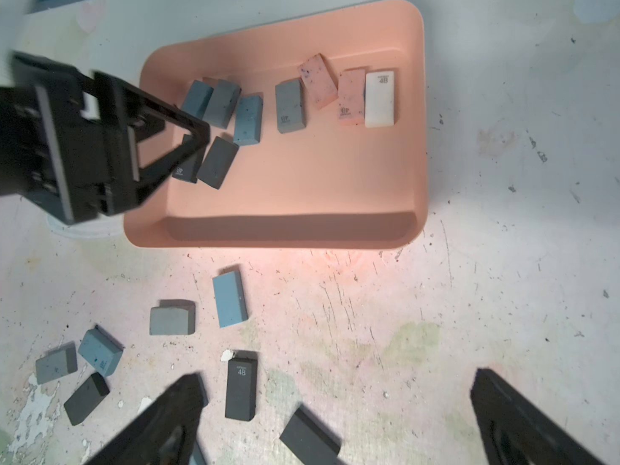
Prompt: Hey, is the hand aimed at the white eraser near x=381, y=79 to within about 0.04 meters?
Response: No.

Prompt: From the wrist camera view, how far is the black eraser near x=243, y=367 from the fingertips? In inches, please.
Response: ~7.4 inches.

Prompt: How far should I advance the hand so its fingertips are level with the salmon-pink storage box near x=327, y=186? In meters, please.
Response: ~0.187 meters.

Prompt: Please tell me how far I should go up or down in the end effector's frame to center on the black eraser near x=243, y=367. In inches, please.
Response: 5.2 inches down.

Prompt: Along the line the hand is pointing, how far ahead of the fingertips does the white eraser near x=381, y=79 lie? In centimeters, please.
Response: ~22.0 centimeters.

